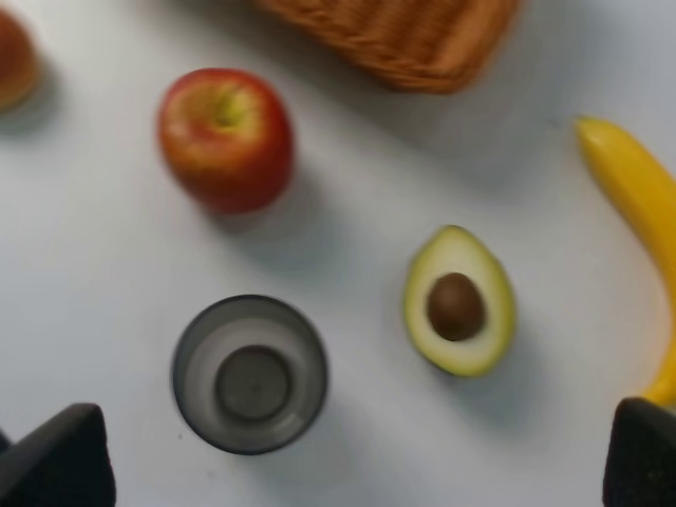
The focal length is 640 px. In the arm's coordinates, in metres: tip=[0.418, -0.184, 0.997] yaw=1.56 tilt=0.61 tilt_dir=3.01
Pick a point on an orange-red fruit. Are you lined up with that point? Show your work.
Orange-red fruit: at (15, 58)
Where the gripper would land if lowered vertically: (289, 400)
Error right in the picture: about -0.160 m
Error up in the picture: about 0.192 m
Picture right, in the arm's axes = (cos(yaw), sin(yaw)) = (cos(1.56), sin(1.56)) = (0.011, 1.000)
Picture up, in the arm's axes = (-sin(yaw), cos(yaw)) = (-1.000, 0.011)
Move = error right * picture right + error up * picture up = -0.160 * (0.011, 1.000) + 0.192 * (-1.000, 0.011) = (-0.194, -0.158) m
Goal = tip + move = (0.418, -0.184) + (-0.194, -0.158) = (0.224, -0.342) m
Distance to move = sqrt((-0.194)^2 + (-0.158)^2) = 0.250 m
Lined up (within 0.02 m)? 0.250 >= 0.02, so no
